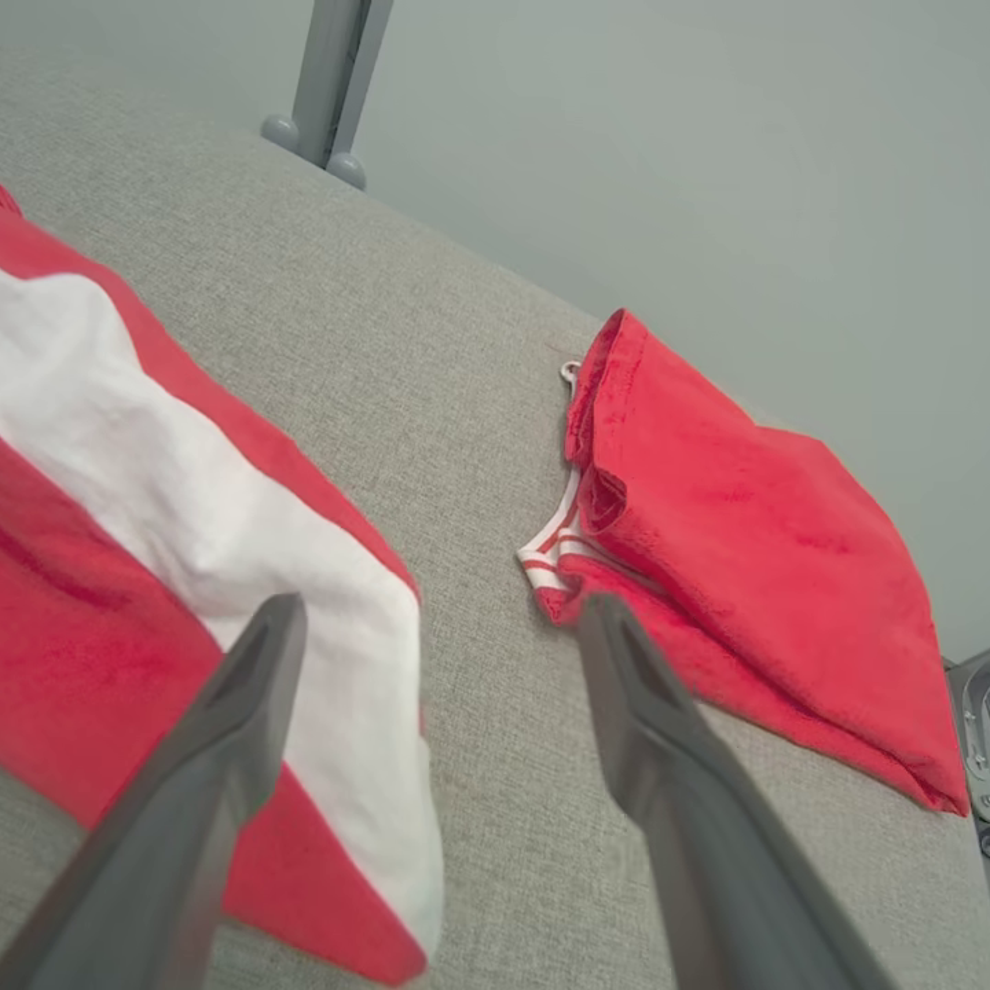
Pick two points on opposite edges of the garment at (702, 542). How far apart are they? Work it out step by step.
Actual size ≈ 21.1 cm
Edge pixels: (564, 448), (949, 709)
Size in the image = √((949 - 564)² + (709 - 448)²) = 465 px
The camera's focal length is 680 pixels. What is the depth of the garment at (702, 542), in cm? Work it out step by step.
Distance from the camera = focal length × actual size / size in the image = 680 × 21.1 / 465 = 30.9 cm
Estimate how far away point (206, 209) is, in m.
0.313
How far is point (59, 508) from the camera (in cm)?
12.7
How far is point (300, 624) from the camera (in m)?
0.100
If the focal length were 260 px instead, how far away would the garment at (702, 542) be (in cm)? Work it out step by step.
Distance from the camera = focal length × actual size / size in the image = 260 × 21.1 / 465 = 11.8 cm
